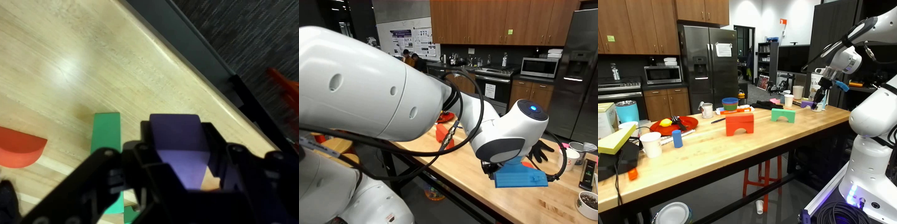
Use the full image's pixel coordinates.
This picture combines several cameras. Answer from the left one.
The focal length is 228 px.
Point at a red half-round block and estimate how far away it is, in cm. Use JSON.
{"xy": [16, 149], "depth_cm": 32.0}
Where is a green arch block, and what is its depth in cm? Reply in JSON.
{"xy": [106, 132], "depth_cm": 29.8}
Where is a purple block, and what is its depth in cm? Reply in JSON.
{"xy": [183, 165], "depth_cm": 15.1}
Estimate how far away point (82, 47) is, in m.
0.262
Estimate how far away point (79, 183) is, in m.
0.094
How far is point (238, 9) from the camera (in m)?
1.258
